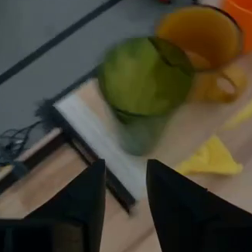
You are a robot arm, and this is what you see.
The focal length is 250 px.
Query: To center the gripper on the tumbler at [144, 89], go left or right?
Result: I'm going with right.
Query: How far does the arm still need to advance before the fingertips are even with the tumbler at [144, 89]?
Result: Something like 0.177 meters.
